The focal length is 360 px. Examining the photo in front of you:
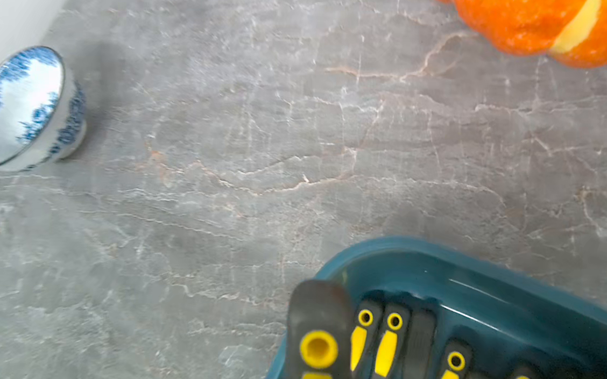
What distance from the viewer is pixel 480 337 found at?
196 millimetres

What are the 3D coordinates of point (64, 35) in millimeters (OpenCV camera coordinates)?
(-292, -176, 453)

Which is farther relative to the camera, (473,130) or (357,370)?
(473,130)

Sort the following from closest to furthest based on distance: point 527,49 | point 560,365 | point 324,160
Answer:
point 560,365, point 527,49, point 324,160

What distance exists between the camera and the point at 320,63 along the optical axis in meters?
0.306

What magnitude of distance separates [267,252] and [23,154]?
0.729 ft

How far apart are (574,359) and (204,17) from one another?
39.7cm

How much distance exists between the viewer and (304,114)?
294mm

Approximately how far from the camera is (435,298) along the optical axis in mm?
205

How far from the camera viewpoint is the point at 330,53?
307 millimetres

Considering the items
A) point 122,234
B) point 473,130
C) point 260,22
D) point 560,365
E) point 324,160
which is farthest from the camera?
point 260,22

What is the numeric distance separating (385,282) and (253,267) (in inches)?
3.98

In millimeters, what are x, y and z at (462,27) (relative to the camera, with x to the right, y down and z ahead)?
(122, -115, 274)

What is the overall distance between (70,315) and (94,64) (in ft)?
0.841

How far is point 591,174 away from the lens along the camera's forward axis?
0.689 ft

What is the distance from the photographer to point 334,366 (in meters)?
0.078

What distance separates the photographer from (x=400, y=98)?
0.270 meters

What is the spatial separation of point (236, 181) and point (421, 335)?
173mm

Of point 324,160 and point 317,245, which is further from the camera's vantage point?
point 324,160

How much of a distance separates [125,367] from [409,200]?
234mm

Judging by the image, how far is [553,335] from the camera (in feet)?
0.576

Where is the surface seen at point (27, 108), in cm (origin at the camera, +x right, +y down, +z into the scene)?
(-28.4, -7.8, 38.1)

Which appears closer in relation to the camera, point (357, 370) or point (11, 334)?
point (357, 370)
